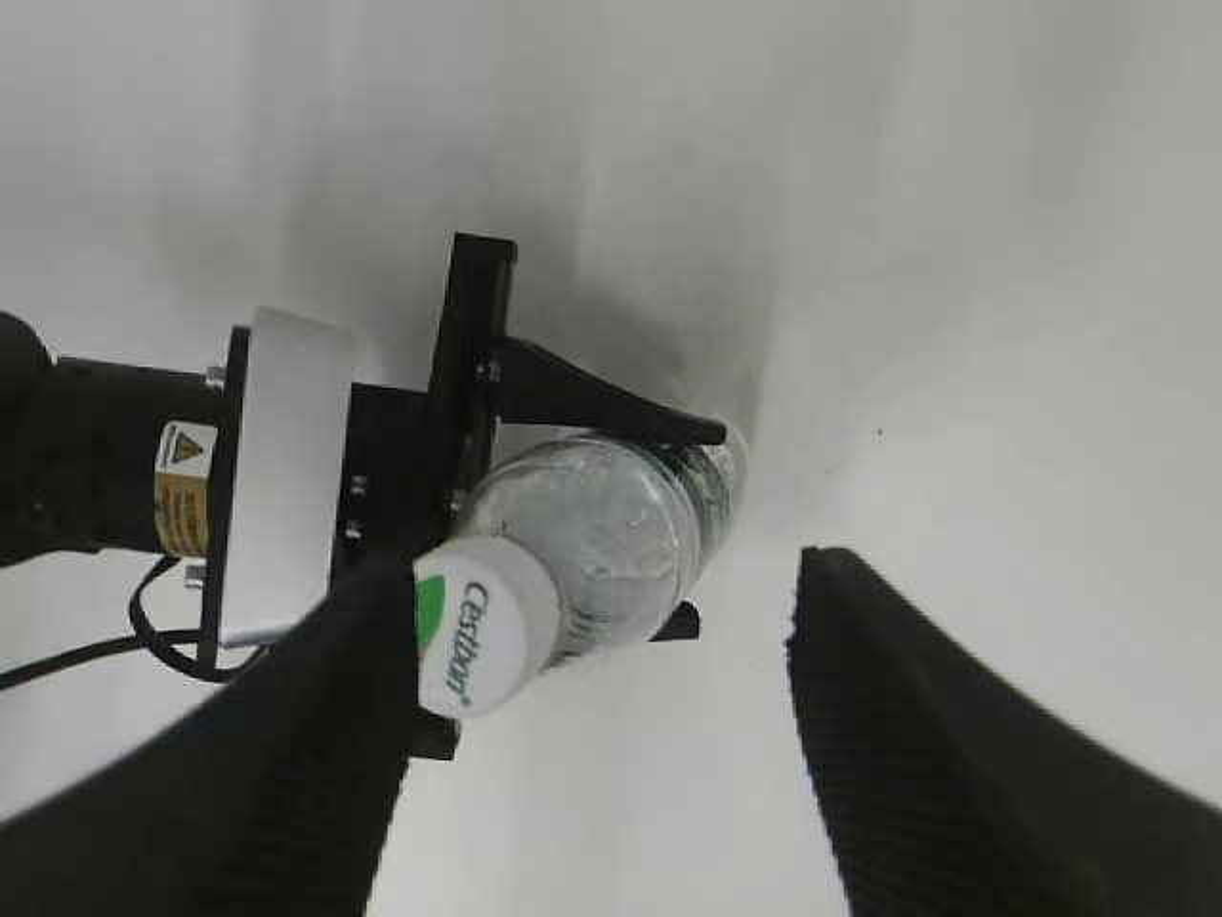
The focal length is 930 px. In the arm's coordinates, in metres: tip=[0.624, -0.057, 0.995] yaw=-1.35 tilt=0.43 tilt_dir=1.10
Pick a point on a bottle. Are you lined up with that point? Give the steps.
Bottle: at (587, 535)
Going straight down, the gripper lands at: (806, 404)
Gap right in the picture ≈ -0.039 m
Gap up in the picture ≈ -0.019 m
Picture right, in the arm's axes = (cos(yaw), sin(yaw)) = (cos(-1.35), sin(-1.35)) = (0.219, -0.976)
Picture up, in the arm's axes = (-sin(yaw), cos(yaw)) = (0.976, 0.219)
Move = gap right · picture right + gap up · picture up = -0.039 · (0.219, -0.976) + (-0.019) · (0.976, 0.219) = (-0.027, 0.034) m
Target = tip + move = (0.624, -0.057) + (-0.027, 0.034) = (0.597, -0.023) m
Length of the move = √((-0.027)² + 0.034²) = 0.043 m
Lined up (within 0.02 m)? 0.043 ≥ 0.02, so no
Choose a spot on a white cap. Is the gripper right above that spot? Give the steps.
White cap: at (485, 593)
Going straight down, the gripper lands at: (806, 404)
Gap right in the picture ≈ -0.037 m
Gap up in the picture ≈ -0.013 m
Picture right, in the arm's axes = (cos(yaw), sin(yaw)) = (cos(-1.35), sin(-1.35)) = (0.219, -0.976)
Picture up, in the arm's axes = (-sin(yaw), cos(yaw)) = (0.976, 0.219)
Move = gap right · picture right + gap up · picture up = -0.037 · (0.219, -0.976) + (-0.013) · (0.976, 0.219) = (-0.021, 0.033) m
Target = tip + move = (0.624, -0.057) + (-0.021, 0.033) = (0.603, -0.024) m
Length of the move = √((-0.021)² + 0.033²) = 0.039 m
Lined up (within 0.02 m)? 0.039 ≥ 0.02, so no
